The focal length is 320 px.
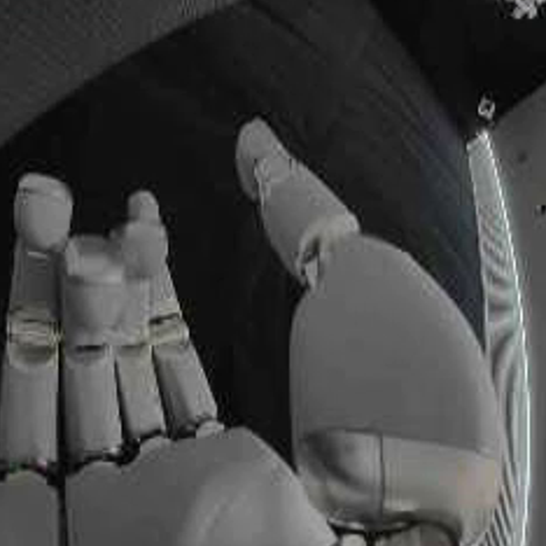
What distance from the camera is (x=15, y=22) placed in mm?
143

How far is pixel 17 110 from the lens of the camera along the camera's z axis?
207mm

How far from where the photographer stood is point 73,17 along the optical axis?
199 mm

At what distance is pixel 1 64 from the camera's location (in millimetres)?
155

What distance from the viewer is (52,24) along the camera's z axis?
0.594ft

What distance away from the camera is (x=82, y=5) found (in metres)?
0.199

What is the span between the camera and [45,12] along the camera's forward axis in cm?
16.5
